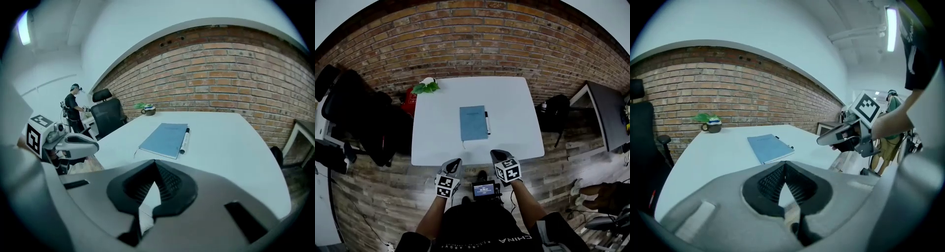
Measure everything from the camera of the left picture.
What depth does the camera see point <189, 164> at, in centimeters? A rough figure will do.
About 18 centimeters.
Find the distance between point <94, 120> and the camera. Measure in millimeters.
About 1352 millimeters.
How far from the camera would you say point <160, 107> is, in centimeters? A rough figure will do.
About 82 centimeters.
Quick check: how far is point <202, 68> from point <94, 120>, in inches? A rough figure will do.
About 78 inches.
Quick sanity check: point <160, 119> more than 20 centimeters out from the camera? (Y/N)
Y.
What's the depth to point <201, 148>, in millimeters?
About 218 millimeters.
